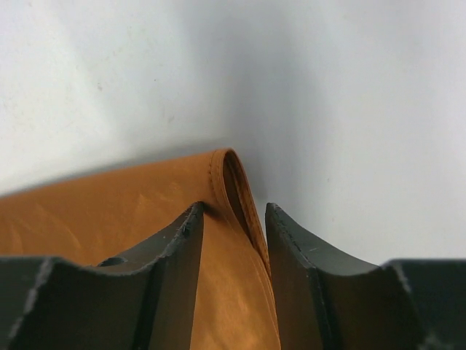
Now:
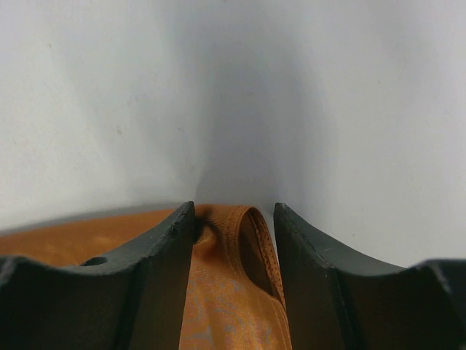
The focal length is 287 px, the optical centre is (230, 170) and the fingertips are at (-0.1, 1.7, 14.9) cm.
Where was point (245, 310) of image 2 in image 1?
[231, 267]
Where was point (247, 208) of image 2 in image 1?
[224, 151]
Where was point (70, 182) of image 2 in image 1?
[57, 142]
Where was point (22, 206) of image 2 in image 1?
[14, 169]
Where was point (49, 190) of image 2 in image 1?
[38, 151]
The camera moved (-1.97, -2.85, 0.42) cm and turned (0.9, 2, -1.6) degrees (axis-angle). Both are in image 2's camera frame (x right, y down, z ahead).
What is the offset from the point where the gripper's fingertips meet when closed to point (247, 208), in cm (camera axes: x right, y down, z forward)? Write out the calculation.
Match in image 1: (224, 151)
Lens distortion: small
With the camera's turn undone = (224, 151) rotated by (-0.9, -2, 1.6) degrees = (214, 155)
Parallax in y = 155 - 208 = -53 px
Pixels from centre = 155 - 170 = -15 px
Depth = (focal length * move down - pixels from centre * move ahead) / parallax = (287 * (-2.85) - (-15) * 0.42) / (-53) = (-817.95 - (-6.3)) / (-53) = -811.65 / (-53) = 15.3 cm
Right of the camera = (x - centre x) * depth / focal length = (247 - 230) * 15.3 / 287 = 0.9 cm
Down from the camera = (y - centre y) * depth / focal length = (208 - 170) * 15.3 / 287 = 2.0 cm
Offset = (right, down, depth) - fingertips = (0.9, 2.0, 15.3) - (-0.1, 1.7, 14.9) = (1.0, 0.3, 0.4) cm
Between the fingers? yes
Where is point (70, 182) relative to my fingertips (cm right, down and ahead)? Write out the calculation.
Match in image 1: (57, 142)
Lens distortion: small
With the camera's turn undone = (57, 142) rotated by (-0.9, -2, 1.6) degrees = (44, 141)
Parallax in y = 141 - 182 = -41 px
Pixels from centre = 141 - 170 = -29 px
Depth = (focal length * move down - pixels from centre * move ahead) / parallax = (287 * (-2.85) - (-29) * 0.42) / (-41) = (-817.95 - (-12.18)) / (-41) = -805.77 / (-41) = 19.7 cm
Right of the camera = (x - centre x) * depth / focal length = (70 - 230) * 19.7 / 287 = -11.0 cm
Down from the camera = (y - centre y) * depth / focal length = (182 - 170) * 19.7 / 287 = 0.8 cm
Offset = (right, down, depth) - fingertips = (-11.0, 0.8, 19.7) - (-0.1, 1.7, 14.9) = (-10.9, -0.9, 4.8) cm
Between the fingers? no
